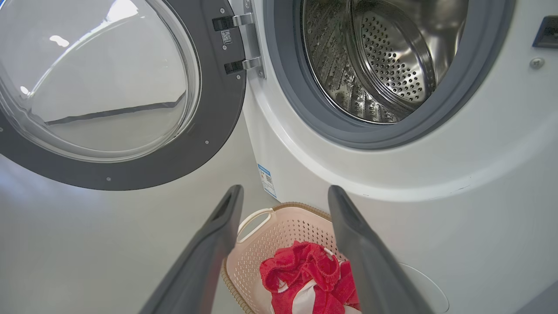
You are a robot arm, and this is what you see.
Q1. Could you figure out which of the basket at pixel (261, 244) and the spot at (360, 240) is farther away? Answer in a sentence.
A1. Of the basket at pixel (261, 244) and the spot at (360, 240), the more remote from the camera is the basket at pixel (261, 244).

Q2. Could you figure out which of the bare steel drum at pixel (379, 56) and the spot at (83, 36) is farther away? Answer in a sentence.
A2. Of the bare steel drum at pixel (379, 56) and the spot at (83, 36), the more remote from the camera is the bare steel drum at pixel (379, 56).

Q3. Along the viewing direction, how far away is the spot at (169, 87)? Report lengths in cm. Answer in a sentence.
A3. The spot at (169, 87) sits 36.2 centimeters from the camera.

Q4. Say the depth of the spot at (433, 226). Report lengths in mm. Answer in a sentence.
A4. The z-distance from the camera to the spot at (433, 226) is 256 millimeters.

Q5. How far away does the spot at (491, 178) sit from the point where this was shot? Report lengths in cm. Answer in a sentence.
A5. The spot at (491, 178) is at a depth of 18.9 centimeters.

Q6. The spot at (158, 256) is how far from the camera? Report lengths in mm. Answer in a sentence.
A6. The spot at (158, 256) is at a depth of 536 millimeters.

